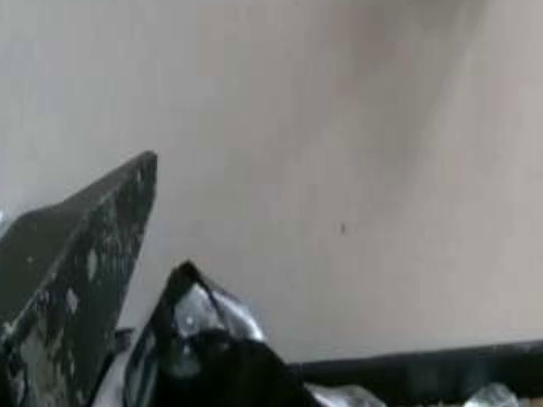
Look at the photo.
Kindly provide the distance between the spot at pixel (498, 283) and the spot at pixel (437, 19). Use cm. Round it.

21 cm.

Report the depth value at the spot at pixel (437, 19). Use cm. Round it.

40 cm.

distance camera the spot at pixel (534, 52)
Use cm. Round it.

40 cm.

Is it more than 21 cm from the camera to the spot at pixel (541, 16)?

Yes.

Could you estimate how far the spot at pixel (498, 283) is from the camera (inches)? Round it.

19 in.

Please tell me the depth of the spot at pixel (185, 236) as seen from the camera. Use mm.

504 mm.

